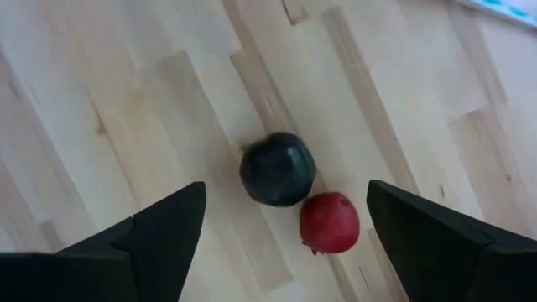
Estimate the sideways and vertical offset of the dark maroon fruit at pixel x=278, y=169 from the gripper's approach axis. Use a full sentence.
Aligning the claw with the dark maroon fruit at pixel x=278, y=169 in the gripper's frame takes 2 mm left and 23 mm down.
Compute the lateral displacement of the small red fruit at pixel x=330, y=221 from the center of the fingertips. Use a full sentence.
Measured sideways from the fingers, the position of the small red fruit at pixel x=330, y=221 is 34 mm right.
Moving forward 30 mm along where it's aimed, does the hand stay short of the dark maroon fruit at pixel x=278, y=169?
Yes
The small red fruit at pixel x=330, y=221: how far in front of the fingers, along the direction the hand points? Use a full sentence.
Counting only the direction the gripper points, the small red fruit at pixel x=330, y=221 is ahead of the jaw tips by 66 mm.
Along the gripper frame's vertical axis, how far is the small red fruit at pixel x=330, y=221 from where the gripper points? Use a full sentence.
Seen from the wrist camera, the small red fruit at pixel x=330, y=221 sits off the gripper axis vertically, at 60 mm down.
